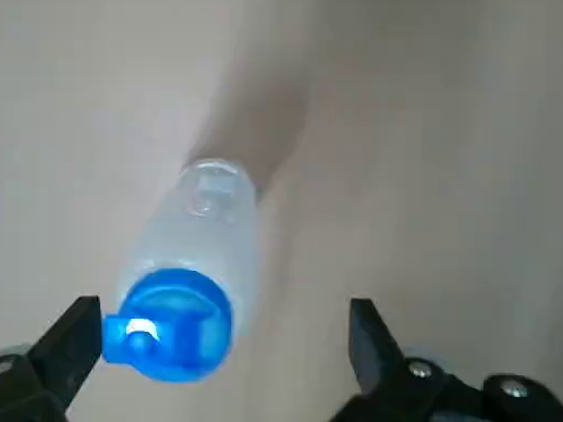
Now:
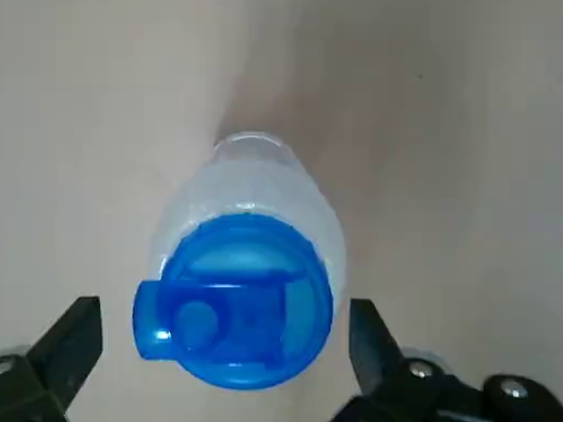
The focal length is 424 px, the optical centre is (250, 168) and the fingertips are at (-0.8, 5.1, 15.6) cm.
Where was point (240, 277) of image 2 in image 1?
[173, 314]
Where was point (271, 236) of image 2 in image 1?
[194, 288]
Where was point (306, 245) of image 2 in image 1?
[218, 293]
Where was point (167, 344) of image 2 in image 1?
[123, 356]
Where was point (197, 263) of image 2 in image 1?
[144, 304]
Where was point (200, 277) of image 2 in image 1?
[146, 314]
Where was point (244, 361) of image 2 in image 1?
[174, 366]
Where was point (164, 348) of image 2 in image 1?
[121, 359]
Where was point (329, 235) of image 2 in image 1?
[242, 278]
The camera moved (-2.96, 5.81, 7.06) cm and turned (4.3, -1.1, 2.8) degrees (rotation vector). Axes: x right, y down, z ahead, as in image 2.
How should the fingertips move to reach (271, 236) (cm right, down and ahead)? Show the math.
Same point in image 1: (194, 288)
Lens distortion: small
With the camera's turn undone = (194, 288) rotated by (-4.3, 1.1, -2.8) degrees = (208, 325)
Disparity in y = 325 - 236 = 89 px
Pixels from centre = 325 - 168 = 157 px
Depth = (focal length * move down - pixels from centre * move ahead) / disparity = (424 * 5.81 - 157 * 7.06) / 89 = (2463.44 - 1108.42) / 89 = 1355.02 / 89 = 15.2 cm
Right of the camera = (x - centre x) * depth / focal length = (271 - 250) * 15.2 / 424 = 0.8 cm
Down from the camera = (y - centre y) * depth / focal length = (236 - 168) * 15.2 / 424 = 2.4 cm
Offset = (right, down, depth) - fingertips = (0.8, 2.4, 15.2) - (-0.8, 5.1, 15.6) = (1.6, -2.7, -0.4) cm
If I closed now, would that point be between the fingertips? no
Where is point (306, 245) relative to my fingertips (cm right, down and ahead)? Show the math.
Same point in image 1: (218, 293)
Lens distortion: small
With the camera's turn undone = (218, 293) rotated by (-4.3, 1.1, -2.8) degrees = (233, 330)
Disparity in y = 330 - 245 = 85 px
Pixels from centre = 330 - 168 = 162 px
Depth = (focal length * move down - pixels from centre * move ahead) / disparity = (424 * 5.81 - 162 * 7.06) / 85 = (2463.44 - 1143.72) / 85 = 1319.72 / 85 = 15.5 cm
Right of the camera = (x - centre x) * depth / focal length = (306 - 250) * 15.5 / 424 = 2.0 cm
Down from the camera = (y - centre y) * depth / focal length = (245 - 168) * 15.5 / 424 = 2.8 cm
Offset = (right, down, depth) - fingertips = (2.0, 2.8, 15.5) - (-0.8, 5.1, 15.6) = (2.8, -2.3, -0.1) cm
If I closed now, would that point be between the fingertips? no
